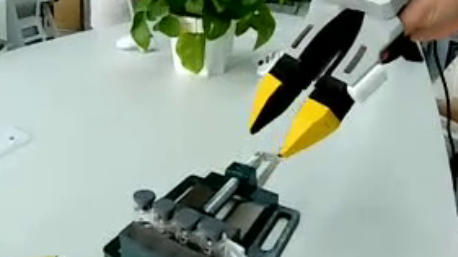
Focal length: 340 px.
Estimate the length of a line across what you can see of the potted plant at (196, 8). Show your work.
Physical size: about 28.8 cm
Endpoints: (136, 8), (270, 10)
Size in the image = sqrt((270 - 136)^2 + (10 - 8)^2) = 134 px
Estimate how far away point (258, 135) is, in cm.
51.2
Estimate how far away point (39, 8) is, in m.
2.530
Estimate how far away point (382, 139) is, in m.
0.538
